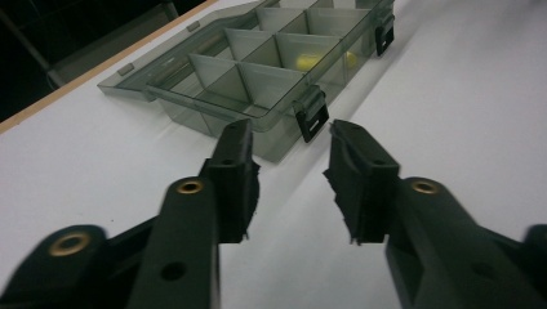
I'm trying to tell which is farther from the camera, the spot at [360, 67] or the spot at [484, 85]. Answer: The spot at [360, 67].
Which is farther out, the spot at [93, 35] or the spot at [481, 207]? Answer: The spot at [93, 35].
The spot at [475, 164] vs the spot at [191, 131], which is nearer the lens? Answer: The spot at [475, 164].
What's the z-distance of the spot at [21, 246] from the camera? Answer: About 19.0 centimetres.
